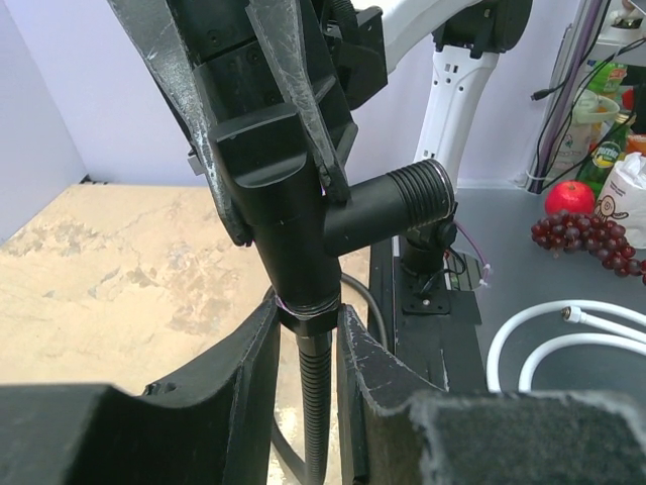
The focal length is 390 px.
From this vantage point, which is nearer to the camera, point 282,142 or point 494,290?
point 282,142

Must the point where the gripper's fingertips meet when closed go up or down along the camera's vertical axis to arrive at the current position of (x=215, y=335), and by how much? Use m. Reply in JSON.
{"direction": "down", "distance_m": 0.106}

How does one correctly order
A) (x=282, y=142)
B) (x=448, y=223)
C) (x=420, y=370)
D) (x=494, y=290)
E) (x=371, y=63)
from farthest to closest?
(x=494, y=290) > (x=448, y=223) > (x=420, y=370) > (x=371, y=63) > (x=282, y=142)

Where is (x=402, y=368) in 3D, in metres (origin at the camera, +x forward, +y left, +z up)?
(0.086, -0.016, -0.027)

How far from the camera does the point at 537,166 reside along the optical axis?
2.600 feet

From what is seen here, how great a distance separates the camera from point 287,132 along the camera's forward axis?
3.90 inches

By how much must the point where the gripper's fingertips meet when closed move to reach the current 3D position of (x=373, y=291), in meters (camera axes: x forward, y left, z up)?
(0.479, -0.079, -0.048)

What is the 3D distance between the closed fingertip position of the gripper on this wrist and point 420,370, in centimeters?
41.0

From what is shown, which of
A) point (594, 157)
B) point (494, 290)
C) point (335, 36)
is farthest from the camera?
point (594, 157)

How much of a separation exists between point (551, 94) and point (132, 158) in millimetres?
900

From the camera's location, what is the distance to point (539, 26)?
0.659 m

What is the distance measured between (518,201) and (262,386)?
806 mm

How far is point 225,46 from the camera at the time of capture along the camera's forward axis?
0.153 metres

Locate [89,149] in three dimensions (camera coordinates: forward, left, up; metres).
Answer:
(0.927, 0.571, 0.230)

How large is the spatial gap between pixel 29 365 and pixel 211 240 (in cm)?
32.7

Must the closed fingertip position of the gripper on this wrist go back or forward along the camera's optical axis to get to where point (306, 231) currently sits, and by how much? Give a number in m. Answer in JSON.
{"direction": "back", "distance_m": 0.036}

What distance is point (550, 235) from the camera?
2.139ft

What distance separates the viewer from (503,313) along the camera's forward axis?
57.4cm

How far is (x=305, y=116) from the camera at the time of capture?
112 mm

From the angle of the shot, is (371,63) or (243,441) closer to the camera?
(243,441)

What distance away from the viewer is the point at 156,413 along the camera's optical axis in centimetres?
4.1

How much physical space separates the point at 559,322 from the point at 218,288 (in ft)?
1.696

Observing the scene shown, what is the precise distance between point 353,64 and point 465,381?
404 millimetres

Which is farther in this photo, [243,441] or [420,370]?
[420,370]

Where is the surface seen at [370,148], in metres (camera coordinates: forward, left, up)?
(0.843, -0.089, 0.209)

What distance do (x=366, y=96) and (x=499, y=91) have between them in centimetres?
56.0

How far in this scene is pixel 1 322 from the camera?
0.598 meters
